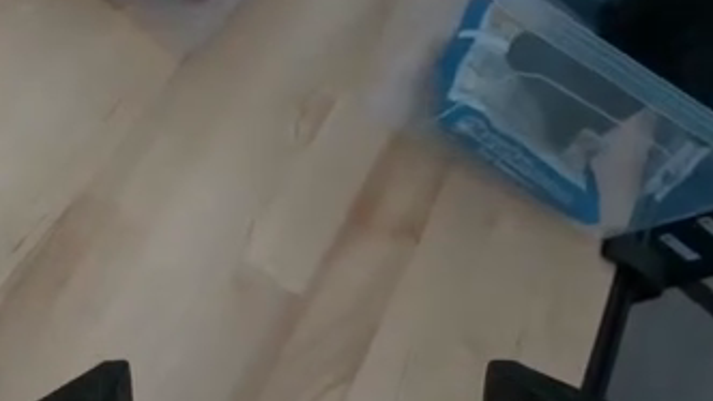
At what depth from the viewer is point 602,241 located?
0.546 m

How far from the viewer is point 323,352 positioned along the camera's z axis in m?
0.396

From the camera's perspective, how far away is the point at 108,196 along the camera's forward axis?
364 mm

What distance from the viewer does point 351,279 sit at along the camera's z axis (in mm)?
423

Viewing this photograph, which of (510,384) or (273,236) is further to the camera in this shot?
(273,236)

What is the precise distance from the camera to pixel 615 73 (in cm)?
39.4

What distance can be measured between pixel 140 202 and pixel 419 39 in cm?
24.9

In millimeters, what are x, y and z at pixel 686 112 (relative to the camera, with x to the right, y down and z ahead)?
(171, -45, 401)

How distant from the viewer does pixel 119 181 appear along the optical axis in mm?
371

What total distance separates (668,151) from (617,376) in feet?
0.543

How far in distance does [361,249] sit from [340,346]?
0.064 m

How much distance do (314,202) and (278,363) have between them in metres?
0.104

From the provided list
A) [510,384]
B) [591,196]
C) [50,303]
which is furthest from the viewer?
[591,196]

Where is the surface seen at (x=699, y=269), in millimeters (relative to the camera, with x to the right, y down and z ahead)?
(354, 75, 782)

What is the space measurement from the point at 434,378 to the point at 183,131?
21.2 cm

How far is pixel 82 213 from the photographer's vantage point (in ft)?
1.161

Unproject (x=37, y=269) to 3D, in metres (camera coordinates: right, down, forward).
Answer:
(-0.162, 0.034, 0.332)

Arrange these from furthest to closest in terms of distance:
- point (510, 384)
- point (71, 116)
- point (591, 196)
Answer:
point (591, 196) > point (71, 116) > point (510, 384)

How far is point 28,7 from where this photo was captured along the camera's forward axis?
0.380 meters

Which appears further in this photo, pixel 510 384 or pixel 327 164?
pixel 327 164

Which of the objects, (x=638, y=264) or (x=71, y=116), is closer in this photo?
(x=71, y=116)

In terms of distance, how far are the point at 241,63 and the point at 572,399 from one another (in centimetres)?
38.0

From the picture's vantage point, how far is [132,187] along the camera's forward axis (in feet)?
1.225
